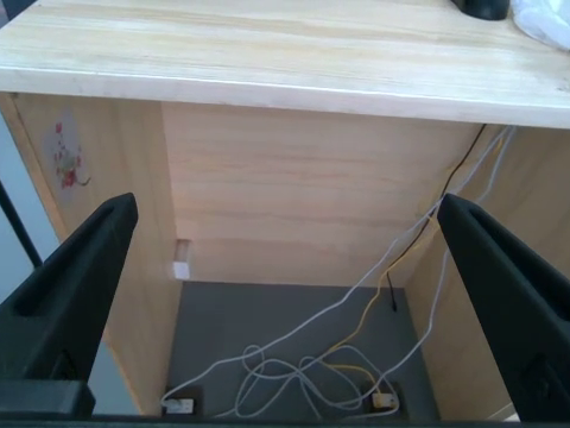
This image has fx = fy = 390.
Comparing how far the counter at 274,54 and the point at 496,26 are from the camera, the nearer is the counter at 274,54.
Comparing how far the point at 406,50 and the point at 324,127 are from the camera, the nearer is the point at 406,50.
Comparing how far the point at 37,118 and the point at 131,362 are from the camera, the nearer is the point at 37,118.
Comparing how far the point at 384,384 and the point at 283,136 are from the camera, the nearer is the point at 283,136.
In the real scene, the counter at 274,54 and the point at 496,26 are separated by 27 centimetres, point to point.
The direct distance between the point at 283,136 and the point at 37,118 works out to 60 centimetres.
